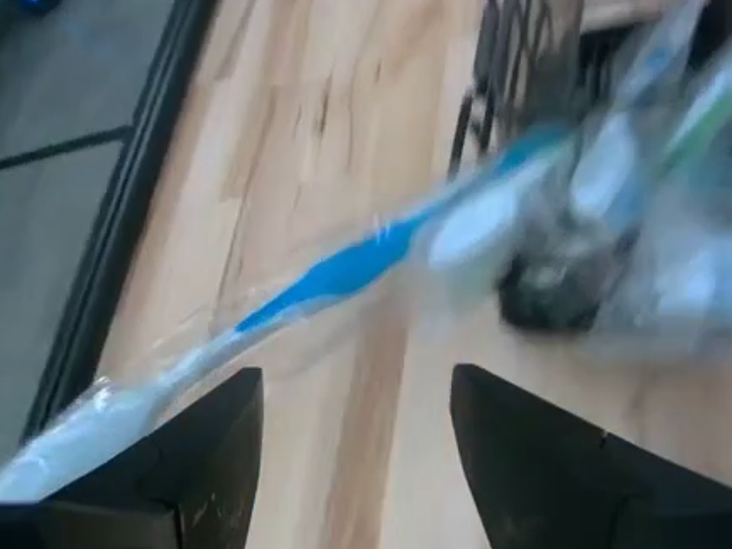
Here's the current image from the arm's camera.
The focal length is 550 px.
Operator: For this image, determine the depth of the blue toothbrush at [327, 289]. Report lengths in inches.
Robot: 5 inches
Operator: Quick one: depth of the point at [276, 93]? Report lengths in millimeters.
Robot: 394 millimeters
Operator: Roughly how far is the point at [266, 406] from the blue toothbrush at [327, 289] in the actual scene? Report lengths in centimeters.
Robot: 18 centimeters
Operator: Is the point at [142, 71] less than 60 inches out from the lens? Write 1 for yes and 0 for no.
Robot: 0
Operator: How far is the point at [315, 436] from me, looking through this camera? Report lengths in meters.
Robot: 0.27 meters
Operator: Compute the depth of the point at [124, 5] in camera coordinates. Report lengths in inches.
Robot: 105 inches
